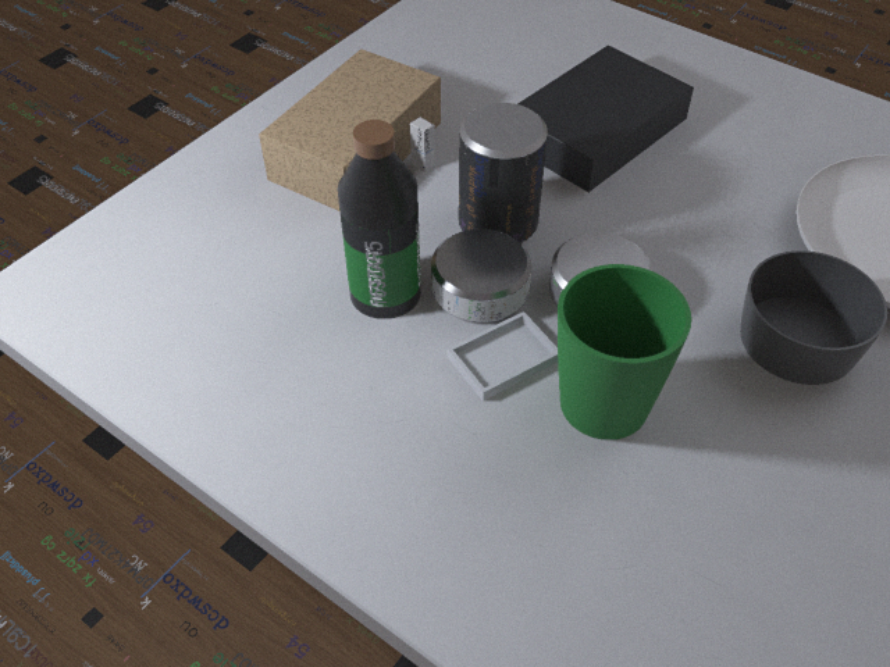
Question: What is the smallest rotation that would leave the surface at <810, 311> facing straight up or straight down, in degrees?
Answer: ~0°

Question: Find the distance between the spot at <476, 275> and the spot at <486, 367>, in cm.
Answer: ~7.9 cm

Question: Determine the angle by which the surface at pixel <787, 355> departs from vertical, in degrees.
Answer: ~6°

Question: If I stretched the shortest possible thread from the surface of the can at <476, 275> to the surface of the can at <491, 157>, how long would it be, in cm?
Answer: ~0.6 cm

